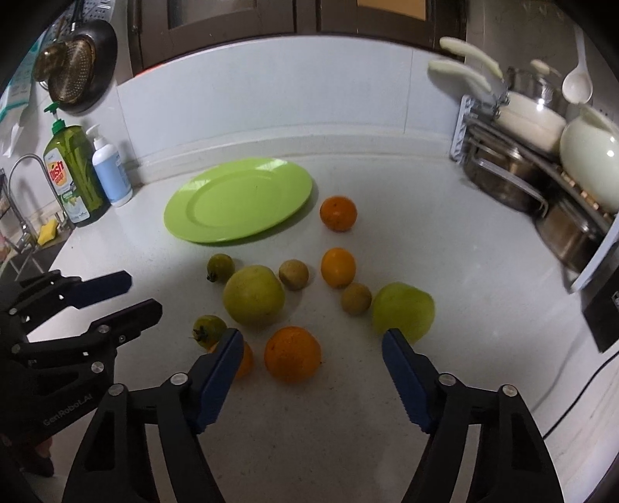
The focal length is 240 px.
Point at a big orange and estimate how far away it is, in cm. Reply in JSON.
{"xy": [291, 354], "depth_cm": 14.8}
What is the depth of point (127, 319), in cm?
10.7
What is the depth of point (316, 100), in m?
0.369
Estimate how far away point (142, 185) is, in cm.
41.3
